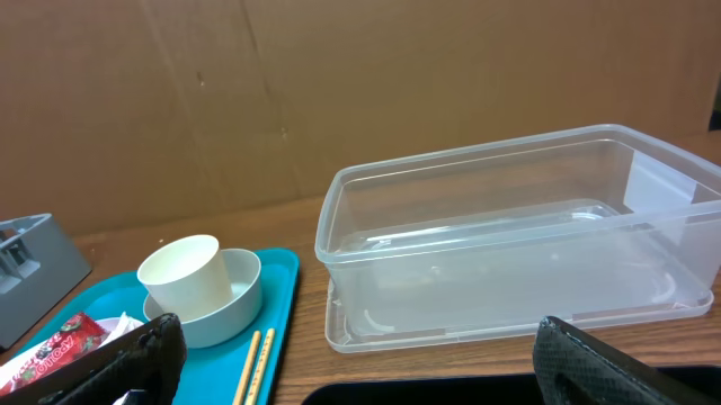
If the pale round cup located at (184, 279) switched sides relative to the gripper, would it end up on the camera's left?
No.
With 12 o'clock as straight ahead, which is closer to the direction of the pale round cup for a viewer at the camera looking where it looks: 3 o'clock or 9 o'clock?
9 o'clock.
